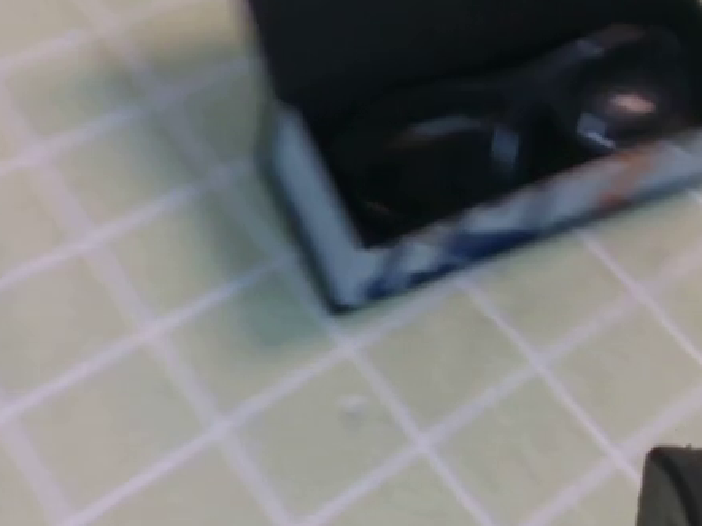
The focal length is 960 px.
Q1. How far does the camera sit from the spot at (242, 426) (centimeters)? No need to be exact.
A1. About 30 cm from the camera.

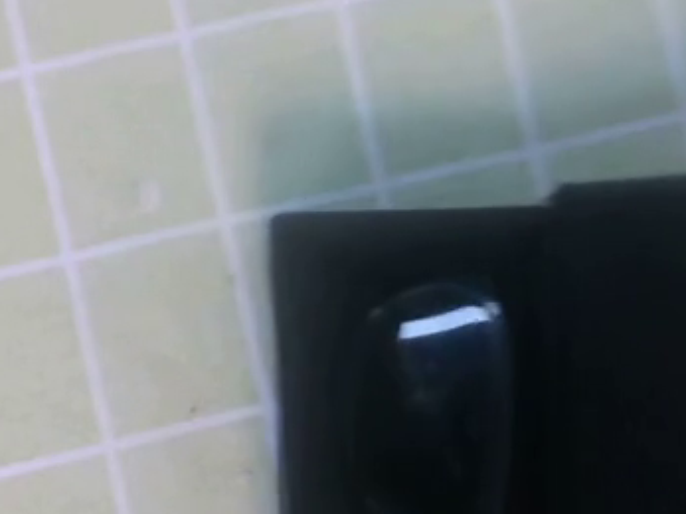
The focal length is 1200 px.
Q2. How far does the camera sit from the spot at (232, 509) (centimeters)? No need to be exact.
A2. About 30 cm from the camera.

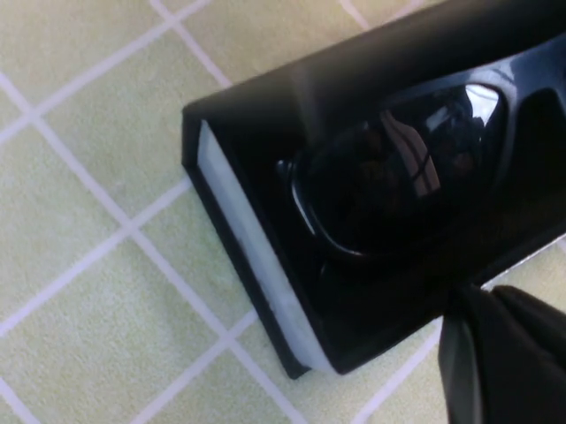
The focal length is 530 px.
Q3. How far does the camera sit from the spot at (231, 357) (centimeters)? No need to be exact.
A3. About 15 cm from the camera.

